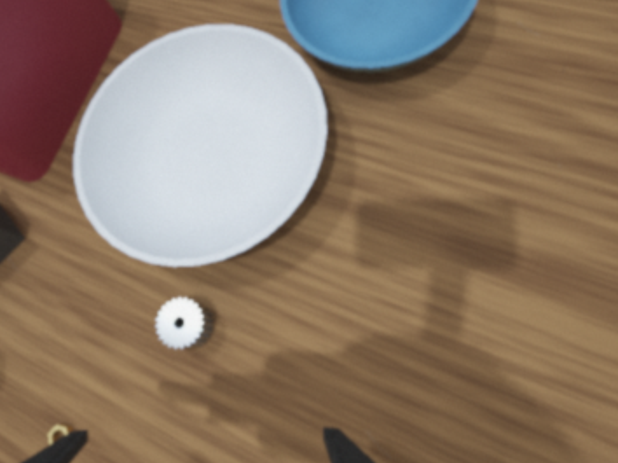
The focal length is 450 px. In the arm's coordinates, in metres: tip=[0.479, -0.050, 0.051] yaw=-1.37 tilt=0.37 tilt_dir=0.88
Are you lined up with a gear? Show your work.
Gear: at (194, 324)
Spot straight below the gripper: (241, 419)
Offset right in the image ≈ -0.017 m
Offset up in the image ≈ 0.041 m
Image right, in the arm's axes = (cos(yaw), sin(yaw)) = (cos(-1.37), sin(-1.37)) = (0.199, -0.980)
Image up, in the arm's axes = (-sin(yaw), cos(yaw)) = (0.980, 0.199)
Move = offset right × image right + offset up × image up = -0.017 × (0.199, -0.980) + 0.041 × (0.980, 0.199) = (0.037, 0.025) m
New position = tip + move = (0.479, -0.050) + (0.037, 0.025) = (0.516, -0.025) m
Length of the move = √(0.037² + 0.025²) = 0.045 m
Lined up (within 0.02 m)? 0.045 ≥ 0.02, so no
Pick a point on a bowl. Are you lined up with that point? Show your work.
Bowl: at (199, 145)
Spot straight below the gripper: (241, 419)
Offset right in the image ≈ -0.022 m
Offset up in the image ≈ 0.135 m
Image right, in the arm's axes = (cos(yaw), sin(yaw)) = (cos(-1.37), sin(-1.37)) = (0.199, -0.980)
Image up, in the arm's axes = (-sin(yaw), cos(yaw)) = (0.980, 0.199)
Move = offset right × image right + offset up × image up = -0.022 × (0.199, -0.980) + 0.135 × (0.980, 0.199) = (0.128, 0.048) m
New position = tip + move = (0.479, -0.050) + (0.128, 0.048) = (0.607, -0.002) m
Length of the move = √(0.128² + 0.048²) = 0.137 m
Lined up (within 0.02 m)? 0.137 ≥ 0.02, so no
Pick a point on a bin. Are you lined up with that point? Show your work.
Bin: at (0, 53)
Spot straight below the gripper: (241, 419)
Offset right in the image ≈ -0.104 m
Offset up in the image ≈ 0.166 m
Image right, in the arm's axes = (cos(yaw), sin(yaw)) = (cos(-1.37), sin(-1.37)) = (0.199, -0.980)
Image up, in the arm's axes = (-sin(yaw), cos(yaw)) = (0.980, 0.199)
Move = offset right × image right + offset up × image up = -0.104 × (0.199, -0.980) + 0.166 × (0.980, 0.199) = (0.142, 0.135) m
New position = tip + move = (0.479, -0.050) + (0.142, 0.135) = (0.621, 0.085) m
Length of the move = √(0.142² + 0.135²) = 0.196 m
Lined up (within 0.02 m)? 0.196 ≥ 0.02, so no
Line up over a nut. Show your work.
Nut: at (56, 432)
Spot straight below the gripper: (241, 419)
Offset right in the image ≈ -0.090 m
Offset up in the image ≈ -0.006 m
Image right, in the arm's axes = (cos(yaw), sin(yaw)) = (cos(-1.37), sin(-1.37)) = (0.199, -0.980)
Image up, in the arm's axes = (-sin(yaw), cos(yaw)) = (0.980, 0.199)
Move = offset right × image right + offset up × image up = -0.090 × (0.199, -0.980) + (-0.006) × (0.980, 0.199) = (-0.024, 0.087) m
New position = tip + move = (0.479, -0.050) + (-0.024, 0.087) = (0.455, 0.037) m
Length of the move = √((-0.024)² + 0.087²) = 0.090 m
Lined up to begin with (within 0.02 m)? 0.090 ≥ 0.02, so no
